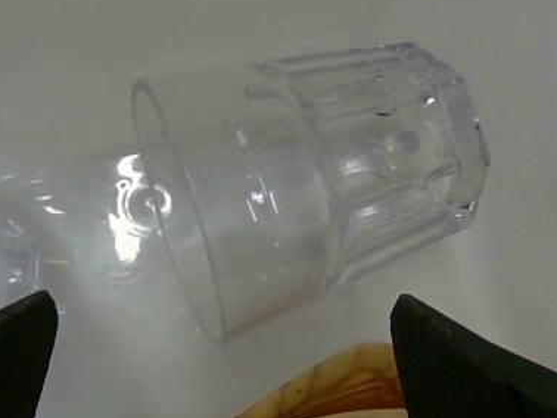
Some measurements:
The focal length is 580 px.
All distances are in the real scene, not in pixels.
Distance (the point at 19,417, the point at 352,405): 10.6 cm
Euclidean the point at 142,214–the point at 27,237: 4.3 cm
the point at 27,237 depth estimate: 20.9 cm
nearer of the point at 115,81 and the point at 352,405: The point at 352,405
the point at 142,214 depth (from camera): 21.6 cm
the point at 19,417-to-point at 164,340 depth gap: 9.2 cm
